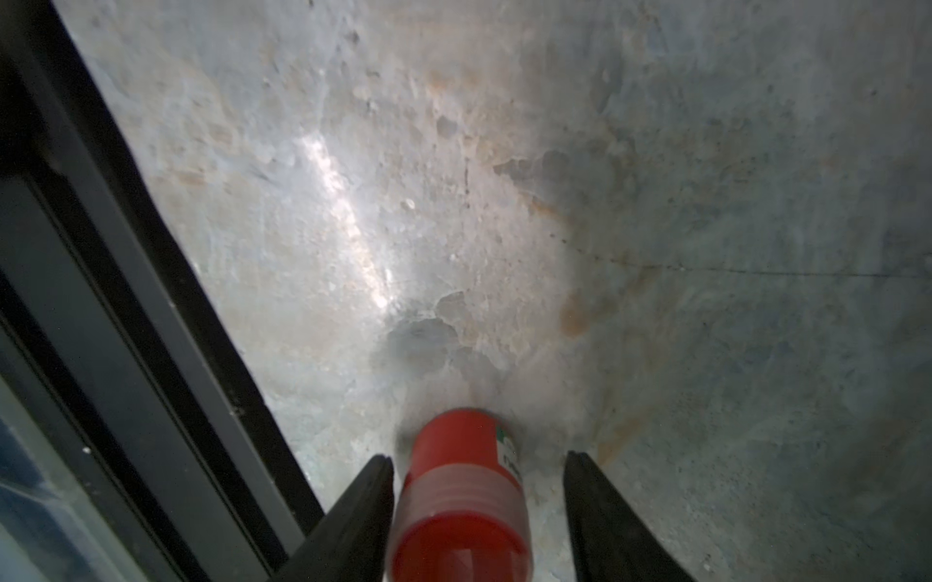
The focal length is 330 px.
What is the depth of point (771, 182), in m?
0.09
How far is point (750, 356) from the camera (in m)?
0.10
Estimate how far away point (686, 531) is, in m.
0.11
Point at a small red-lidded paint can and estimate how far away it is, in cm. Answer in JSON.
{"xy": [461, 530], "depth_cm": 7.2}
